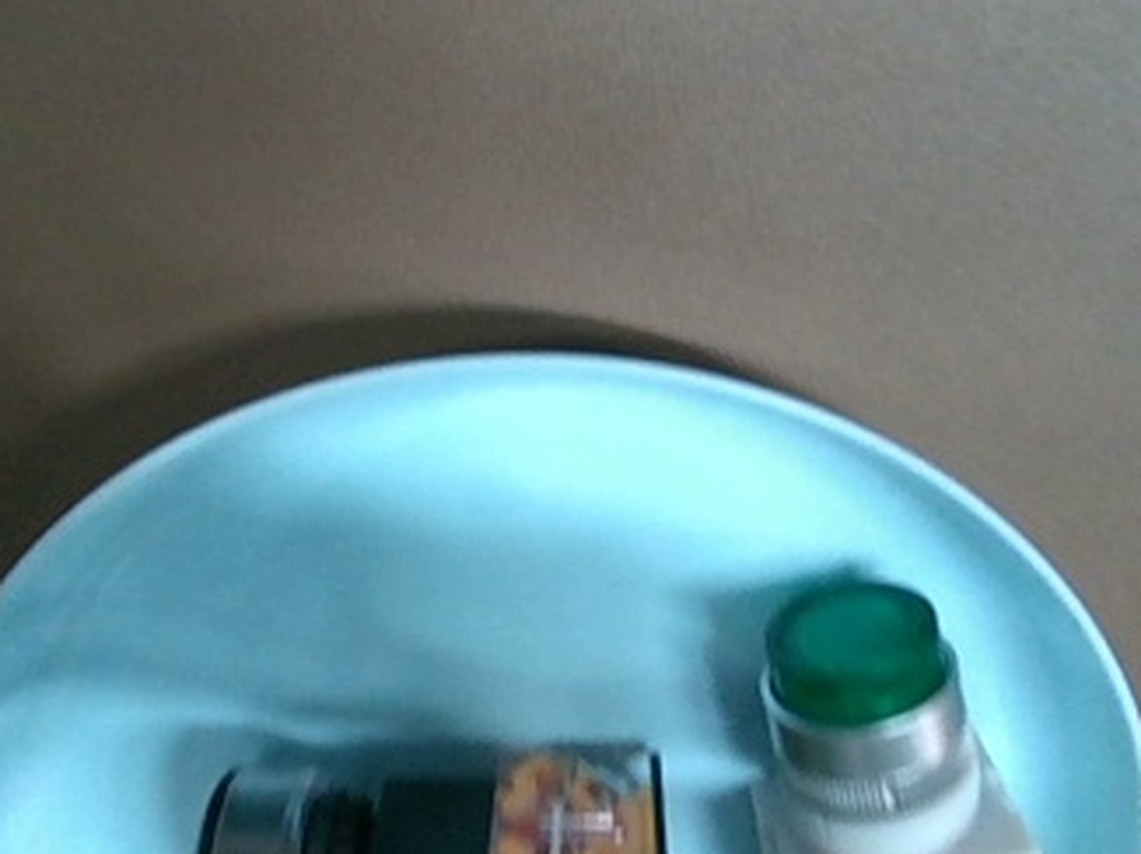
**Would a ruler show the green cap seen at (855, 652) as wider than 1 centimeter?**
yep

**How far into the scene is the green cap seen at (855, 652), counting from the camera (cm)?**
The depth is 18.6 centimeters.

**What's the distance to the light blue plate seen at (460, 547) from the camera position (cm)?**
Roughly 19.6 centimeters from the viewpoint.

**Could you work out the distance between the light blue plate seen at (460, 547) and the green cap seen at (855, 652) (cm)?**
It comes to 5.7 centimeters.

